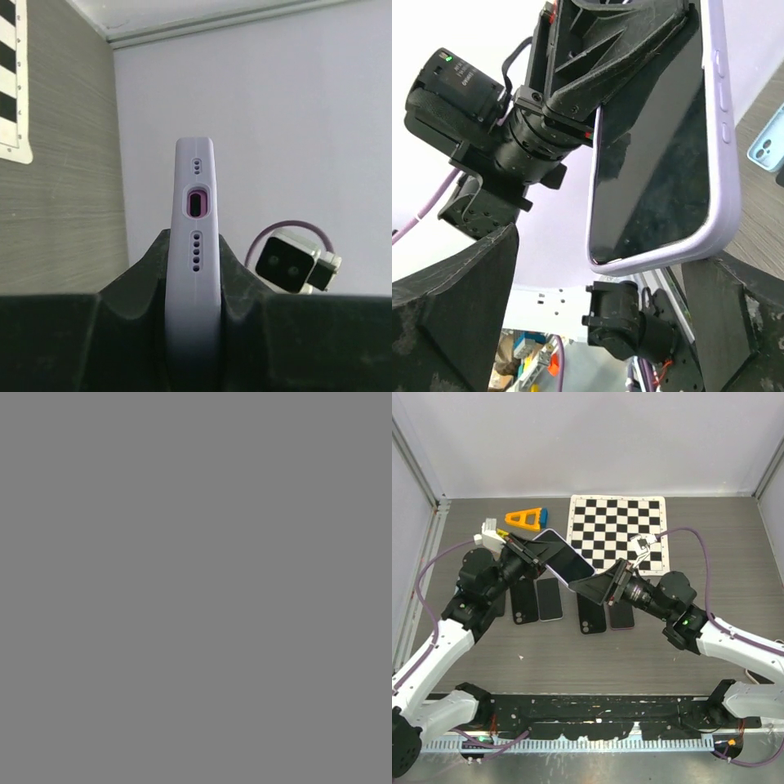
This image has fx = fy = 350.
Q: Which side would I find the lilac phone case at <728, 163> on relative to my fingers, left or right?
A: Pretty sure it's right.
